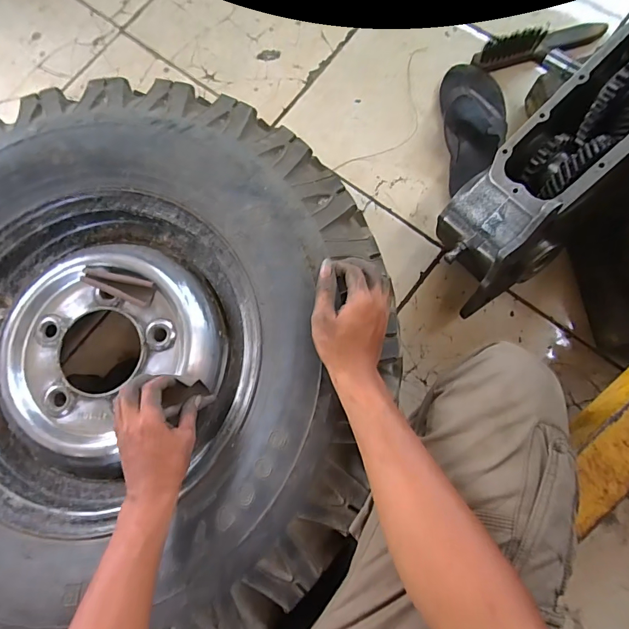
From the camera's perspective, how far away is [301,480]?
448 mm

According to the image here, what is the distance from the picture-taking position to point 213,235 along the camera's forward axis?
1.786ft

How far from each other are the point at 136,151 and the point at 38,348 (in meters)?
0.30

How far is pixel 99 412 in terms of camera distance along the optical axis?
542 millimetres

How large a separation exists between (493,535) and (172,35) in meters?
0.96

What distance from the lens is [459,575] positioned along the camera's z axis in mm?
311

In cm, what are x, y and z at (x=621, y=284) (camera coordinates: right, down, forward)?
(44.2, -4.3, 58.8)

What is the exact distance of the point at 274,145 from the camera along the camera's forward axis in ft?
1.76

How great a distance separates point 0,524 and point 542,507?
0.60 meters

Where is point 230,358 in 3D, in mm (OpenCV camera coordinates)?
(-115, 61, 560)

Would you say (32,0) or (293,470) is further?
(32,0)

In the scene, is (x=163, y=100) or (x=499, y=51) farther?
(x=499, y=51)

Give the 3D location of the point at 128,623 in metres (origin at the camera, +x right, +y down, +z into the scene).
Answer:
(-0.156, 0.259, 0.341)

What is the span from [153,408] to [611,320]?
0.65 m

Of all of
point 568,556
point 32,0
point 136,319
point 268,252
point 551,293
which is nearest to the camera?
point 568,556

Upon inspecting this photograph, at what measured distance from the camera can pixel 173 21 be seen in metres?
0.79

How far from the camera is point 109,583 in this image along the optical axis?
1.180ft

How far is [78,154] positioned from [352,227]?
379mm

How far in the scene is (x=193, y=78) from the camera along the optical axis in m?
0.77

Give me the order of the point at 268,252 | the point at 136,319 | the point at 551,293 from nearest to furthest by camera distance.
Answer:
the point at 268,252 → the point at 136,319 → the point at 551,293

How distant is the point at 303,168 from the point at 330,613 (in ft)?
1.66

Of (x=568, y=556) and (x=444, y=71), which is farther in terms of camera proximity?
(x=444, y=71)

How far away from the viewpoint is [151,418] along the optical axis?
1.451 ft
